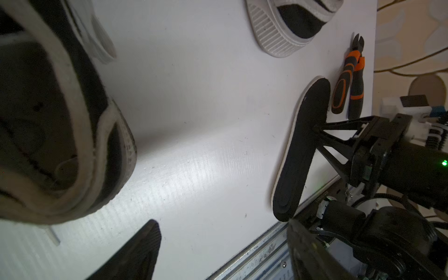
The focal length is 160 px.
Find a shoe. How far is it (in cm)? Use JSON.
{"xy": [69, 152], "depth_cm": 11.0}
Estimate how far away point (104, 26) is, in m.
0.123
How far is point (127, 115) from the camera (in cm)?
13.9
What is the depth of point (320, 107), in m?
0.274
